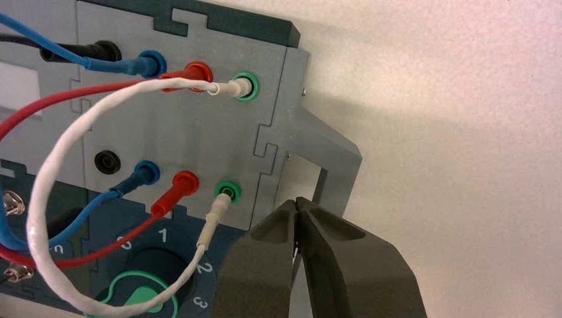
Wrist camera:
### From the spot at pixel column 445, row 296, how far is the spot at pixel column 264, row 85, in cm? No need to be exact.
Roughly 20 centimeters in a straight line.

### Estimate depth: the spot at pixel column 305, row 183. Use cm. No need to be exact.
About 19 centimeters.

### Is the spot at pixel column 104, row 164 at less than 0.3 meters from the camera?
Yes.

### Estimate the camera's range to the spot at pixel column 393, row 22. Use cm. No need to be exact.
15 centimeters.

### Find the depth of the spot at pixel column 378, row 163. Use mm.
About 176 millimeters from the camera.

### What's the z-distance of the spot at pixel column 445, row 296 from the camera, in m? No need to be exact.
Approximately 0.20 meters.

